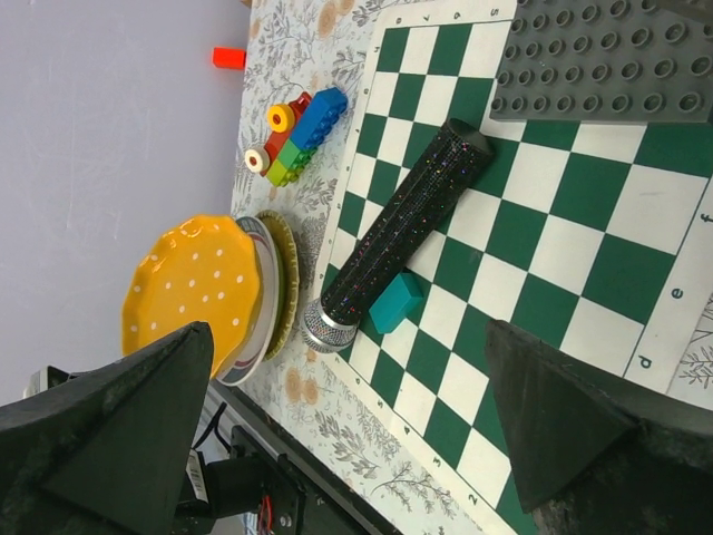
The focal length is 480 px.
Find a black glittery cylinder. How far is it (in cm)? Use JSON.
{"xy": [455, 158], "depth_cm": 30.6}
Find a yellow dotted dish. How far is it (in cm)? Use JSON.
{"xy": [196, 279], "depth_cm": 53.1}
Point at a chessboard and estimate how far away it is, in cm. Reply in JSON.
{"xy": [583, 244], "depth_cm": 26.5}
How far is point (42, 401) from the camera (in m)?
0.09
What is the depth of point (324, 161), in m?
0.51
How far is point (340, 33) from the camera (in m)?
0.50
